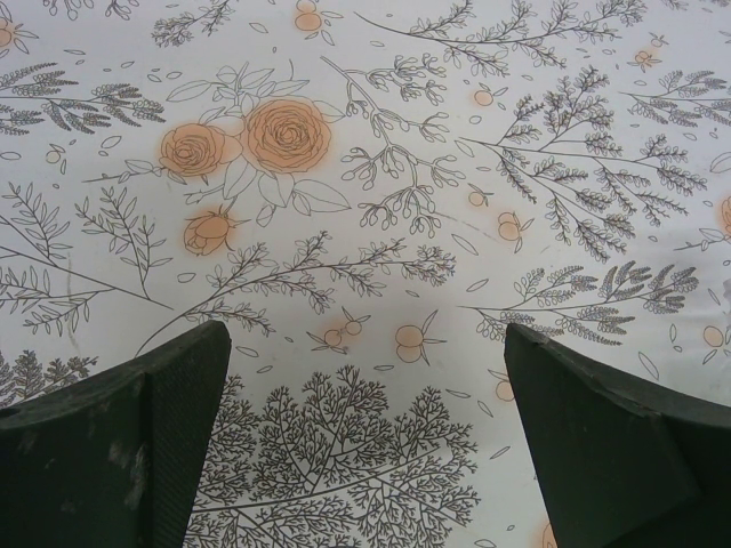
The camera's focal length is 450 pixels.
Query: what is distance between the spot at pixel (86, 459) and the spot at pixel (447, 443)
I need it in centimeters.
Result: It comes to 12.7 centimeters.
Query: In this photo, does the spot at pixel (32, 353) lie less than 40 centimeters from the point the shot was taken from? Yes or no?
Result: yes
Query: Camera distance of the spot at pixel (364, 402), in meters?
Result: Roughly 0.171 meters.
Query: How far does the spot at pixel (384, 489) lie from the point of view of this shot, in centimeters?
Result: Roughly 16.3 centimeters.
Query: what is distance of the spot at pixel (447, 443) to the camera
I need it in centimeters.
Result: Roughly 17.0 centimeters.
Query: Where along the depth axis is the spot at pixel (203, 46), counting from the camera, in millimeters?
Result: 210 millimeters from the camera.
